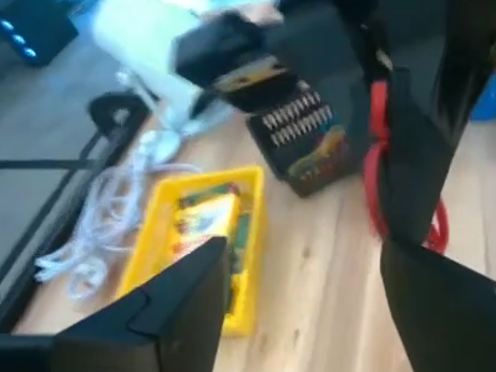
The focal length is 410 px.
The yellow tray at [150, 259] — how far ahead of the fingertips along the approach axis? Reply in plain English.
The along-axis distance from the fingertips to the yellow tray at [150, 259] works out to 22.4 cm.
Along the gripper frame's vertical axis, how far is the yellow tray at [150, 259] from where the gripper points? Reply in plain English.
For the arm to point straight at the yellow tray at [150, 259], its up/down shift in gripper coordinates is 13.5 cm down.
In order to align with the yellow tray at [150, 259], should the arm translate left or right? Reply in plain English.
Relative to the gripper, the yellow tray at [150, 259] is on the left.
